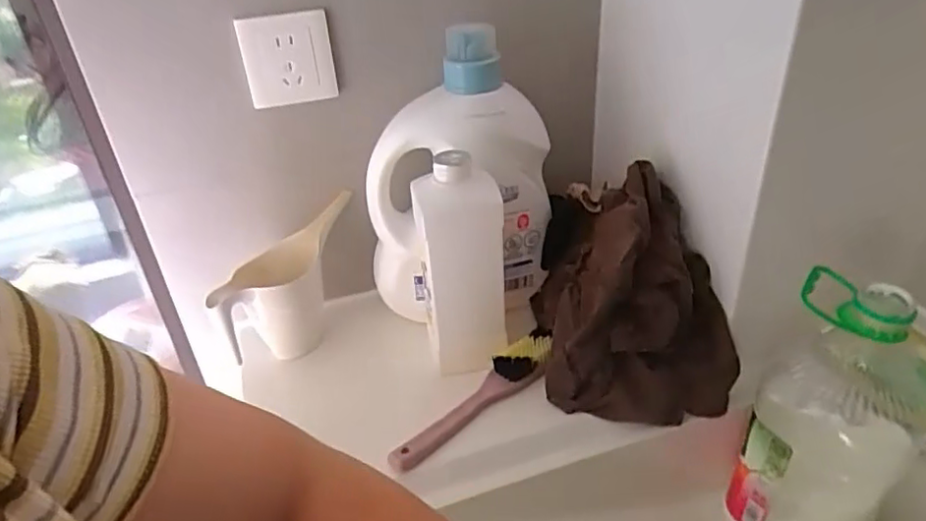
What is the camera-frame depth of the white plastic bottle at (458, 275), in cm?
61.7
